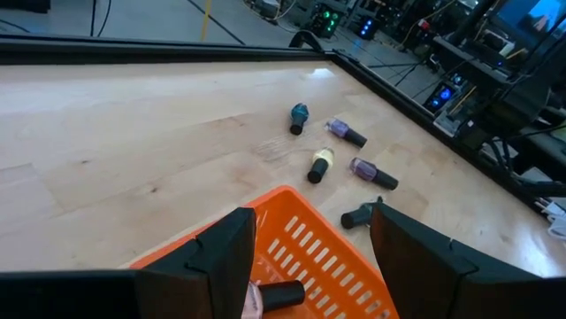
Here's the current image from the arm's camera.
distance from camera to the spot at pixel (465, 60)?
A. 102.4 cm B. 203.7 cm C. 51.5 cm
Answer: A
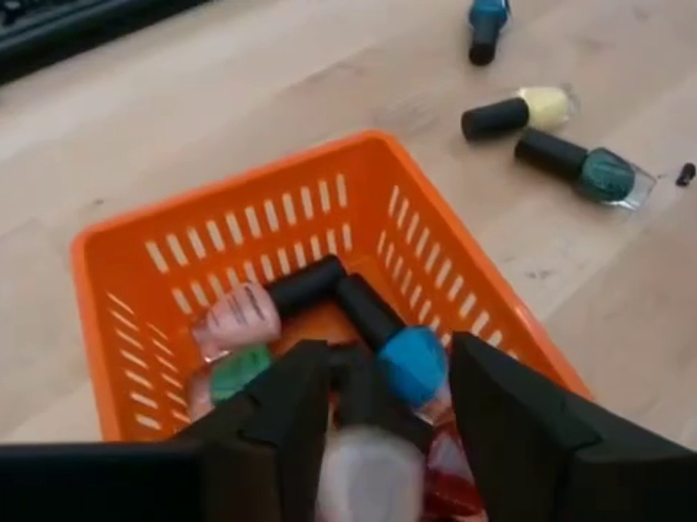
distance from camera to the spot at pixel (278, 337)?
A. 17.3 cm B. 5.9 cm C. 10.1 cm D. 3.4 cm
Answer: A
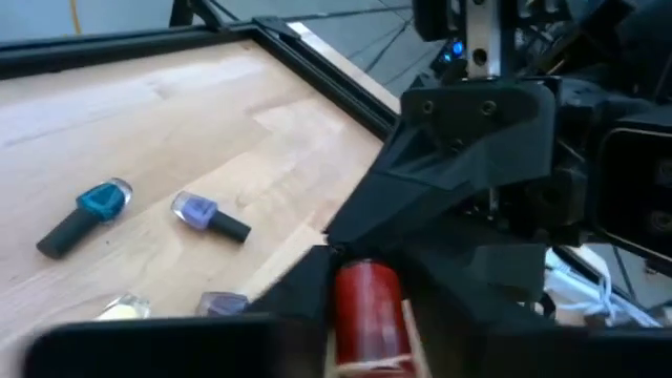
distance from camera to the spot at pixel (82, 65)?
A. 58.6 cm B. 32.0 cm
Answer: B
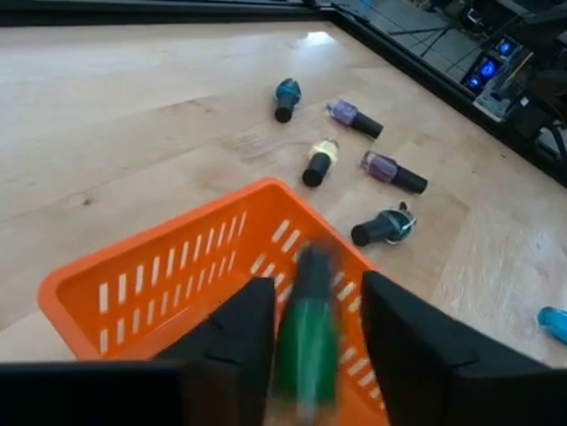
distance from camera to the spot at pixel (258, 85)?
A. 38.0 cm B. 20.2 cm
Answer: A
